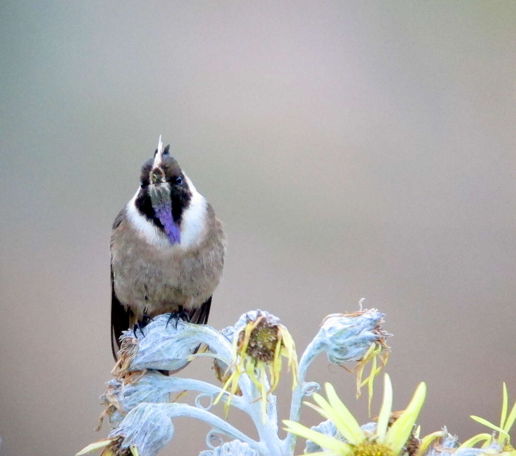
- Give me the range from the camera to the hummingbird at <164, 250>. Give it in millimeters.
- The camera is 377 mm from the hummingbird at <164, 250>.
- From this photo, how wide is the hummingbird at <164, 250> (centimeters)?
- 4.7 cm
